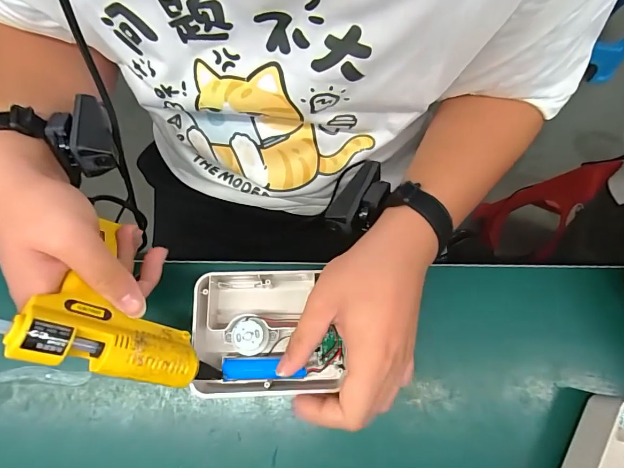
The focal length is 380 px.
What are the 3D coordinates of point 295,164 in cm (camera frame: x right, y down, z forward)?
(-1.8, -7.5, 40.9)

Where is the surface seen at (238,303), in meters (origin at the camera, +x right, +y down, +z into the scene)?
(-0.067, 0.063, 0.347)

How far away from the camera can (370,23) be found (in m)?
0.257

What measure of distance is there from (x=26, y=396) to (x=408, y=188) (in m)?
0.370

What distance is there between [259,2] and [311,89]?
76 millimetres

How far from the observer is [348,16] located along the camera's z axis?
25.5cm

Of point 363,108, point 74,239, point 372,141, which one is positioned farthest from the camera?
point 372,141

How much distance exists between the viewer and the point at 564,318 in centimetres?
35.5

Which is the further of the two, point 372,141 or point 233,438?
point 372,141

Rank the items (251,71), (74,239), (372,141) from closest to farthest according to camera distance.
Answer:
1. (74,239)
2. (251,71)
3. (372,141)

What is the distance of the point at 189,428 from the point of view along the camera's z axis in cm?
32.8

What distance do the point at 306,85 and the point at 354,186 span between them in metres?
0.092

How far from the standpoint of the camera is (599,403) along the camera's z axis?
0.319 meters

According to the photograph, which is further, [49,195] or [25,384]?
[25,384]

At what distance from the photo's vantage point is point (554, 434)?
331 millimetres

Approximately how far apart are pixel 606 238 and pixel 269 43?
571 millimetres

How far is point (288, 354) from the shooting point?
0.299 m

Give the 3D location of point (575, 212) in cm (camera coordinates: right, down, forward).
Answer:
(50.9, -4.2, 72.5)

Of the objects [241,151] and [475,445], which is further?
[241,151]

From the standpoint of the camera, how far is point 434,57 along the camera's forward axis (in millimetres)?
289

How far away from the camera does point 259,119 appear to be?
38.9 cm

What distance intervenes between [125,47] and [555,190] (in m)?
0.836

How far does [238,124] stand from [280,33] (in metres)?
0.136
